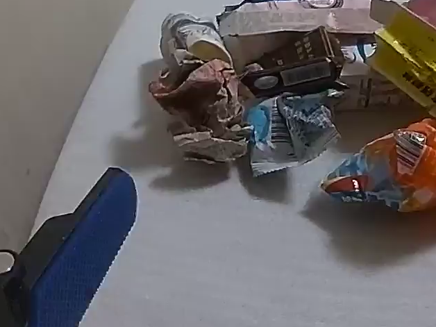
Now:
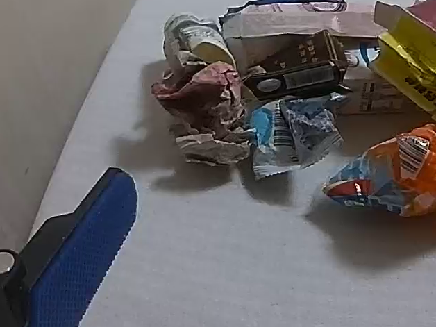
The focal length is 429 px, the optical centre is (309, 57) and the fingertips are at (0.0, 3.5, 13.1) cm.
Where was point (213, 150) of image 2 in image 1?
[211, 148]
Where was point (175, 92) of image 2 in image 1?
[173, 91]
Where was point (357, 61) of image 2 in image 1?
[353, 57]
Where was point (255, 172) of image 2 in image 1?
[252, 169]
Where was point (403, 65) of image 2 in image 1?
[400, 61]
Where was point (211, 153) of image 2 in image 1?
[209, 150]
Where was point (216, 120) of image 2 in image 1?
[214, 118]
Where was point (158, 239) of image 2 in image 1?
[158, 238]
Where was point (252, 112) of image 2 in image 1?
[249, 109]
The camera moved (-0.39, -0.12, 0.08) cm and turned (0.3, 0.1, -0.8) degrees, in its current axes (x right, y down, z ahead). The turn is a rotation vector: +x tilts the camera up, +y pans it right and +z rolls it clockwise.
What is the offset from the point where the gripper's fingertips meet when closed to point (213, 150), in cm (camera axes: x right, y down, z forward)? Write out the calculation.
Match in image 1: (211, 148)
Lens distortion: small
Corrected for the turn = (211, 148) rotated by (-0.3, -0.1, 0.8) degrees = (209, 149)
Parallax in x = 209 − 213 = -4 px, too small to triangulate
Estimated depth ≈ 27.3 cm
Right of the camera ≈ -6.3 cm
Down from the camera ≈ 6.1 cm
From the fingertips = (right, down, depth) − fingertips = (-6.3, 6.1, 27.3) − (0.0, 3.5, 13.1) = (-6.3, 2.6, 14.2) cm
Is that point where the fingertips would close? no
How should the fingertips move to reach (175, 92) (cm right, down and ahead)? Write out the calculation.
Match in image 1: (173, 91)
Lens distortion: small
Corrected for the turn = (173, 91) rotated by (-0.3, -0.1, 0.8) degrees = (172, 91)
Parallax in x = 172 − 175 = -3 px, too small to triangulate
Estimated depth ≈ 28.1 cm
Right of the camera ≈ -9.1 cm
Down from the camera ≈ 2.4 cm
From the fingertips = (right, down, depth) − fingertips = (-9.1, 2.4, 28.1) − (0.0, 3.5, 13.1) = (-9.1, -1.1, 15.0) cm
Is that point where the fingertips would close? no
